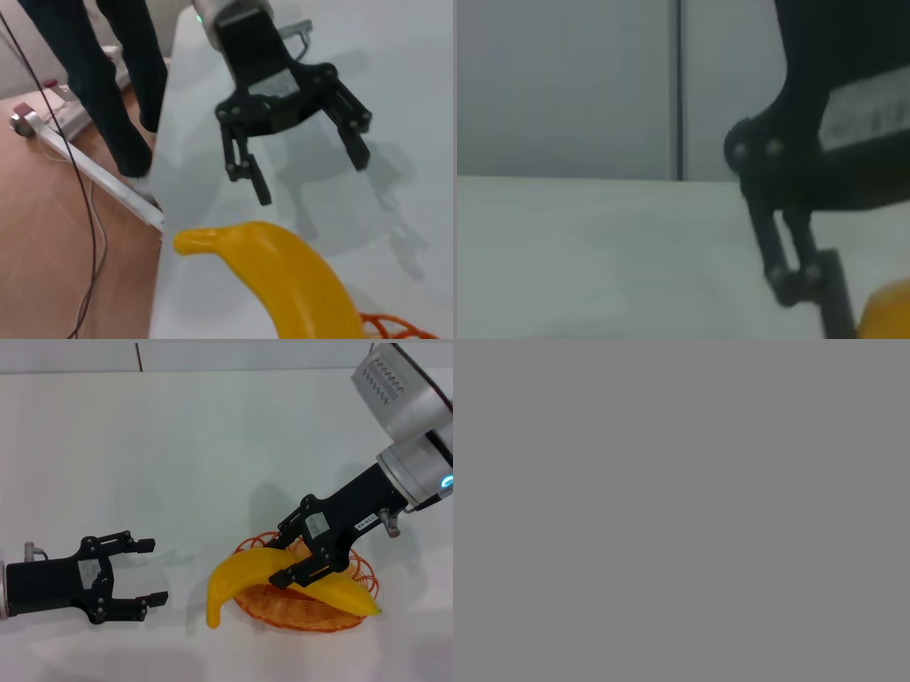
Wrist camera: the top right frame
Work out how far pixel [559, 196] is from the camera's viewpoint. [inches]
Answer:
33 in
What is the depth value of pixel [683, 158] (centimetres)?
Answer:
90 cm
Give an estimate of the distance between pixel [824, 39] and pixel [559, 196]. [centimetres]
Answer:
51 cm
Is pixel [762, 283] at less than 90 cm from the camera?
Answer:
yes
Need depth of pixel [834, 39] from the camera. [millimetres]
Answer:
346 mm
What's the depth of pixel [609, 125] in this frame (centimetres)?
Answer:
90 cm
